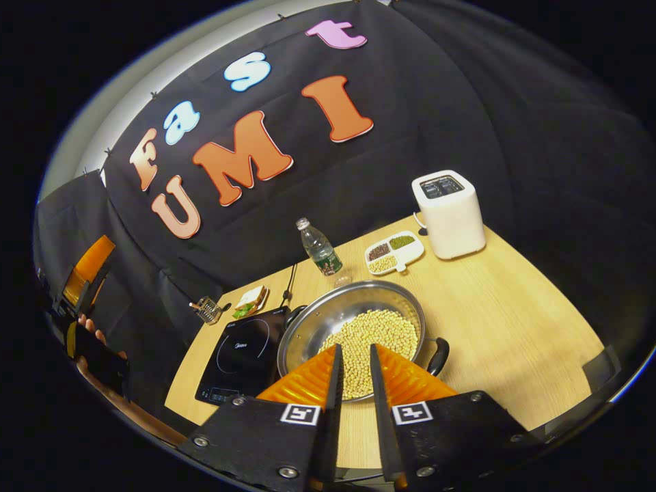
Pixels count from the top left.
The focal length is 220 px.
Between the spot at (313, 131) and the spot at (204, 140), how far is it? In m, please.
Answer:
0.444 m
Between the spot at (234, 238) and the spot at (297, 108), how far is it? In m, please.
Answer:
0.631 m
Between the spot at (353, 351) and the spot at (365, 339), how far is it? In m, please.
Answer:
0.031 m
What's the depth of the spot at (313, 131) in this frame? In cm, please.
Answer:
65.2 cm
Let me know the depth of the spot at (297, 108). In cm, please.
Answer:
60.8 cm
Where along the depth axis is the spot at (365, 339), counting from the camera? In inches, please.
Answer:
13.1 in
